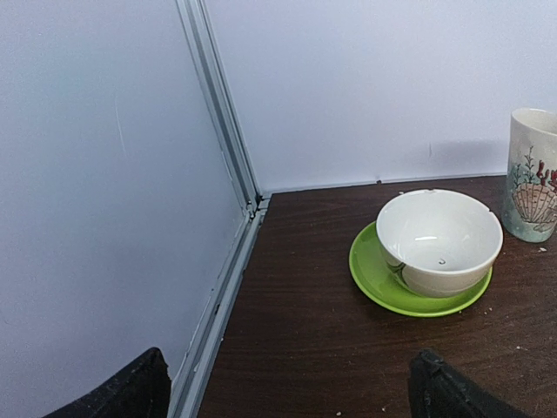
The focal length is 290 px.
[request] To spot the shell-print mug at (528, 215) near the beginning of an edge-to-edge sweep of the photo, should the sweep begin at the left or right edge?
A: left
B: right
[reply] B
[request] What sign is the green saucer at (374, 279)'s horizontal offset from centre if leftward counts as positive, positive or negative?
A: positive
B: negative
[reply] B
